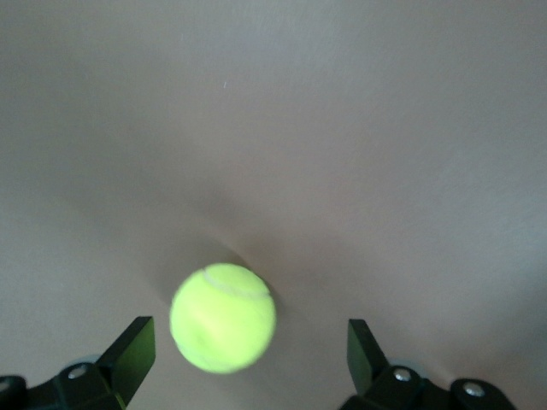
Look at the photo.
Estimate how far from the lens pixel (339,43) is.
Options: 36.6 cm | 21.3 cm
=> 21.3 cm
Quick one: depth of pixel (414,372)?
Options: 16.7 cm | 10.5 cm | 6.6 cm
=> 10.5 cm
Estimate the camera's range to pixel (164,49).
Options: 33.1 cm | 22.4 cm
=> 22.4 cm
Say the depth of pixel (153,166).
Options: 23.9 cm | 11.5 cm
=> 23.9 cm
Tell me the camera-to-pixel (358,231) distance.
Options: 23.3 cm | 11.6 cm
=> 23.3 cm
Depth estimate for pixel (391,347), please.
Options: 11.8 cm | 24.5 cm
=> 24.5 cm
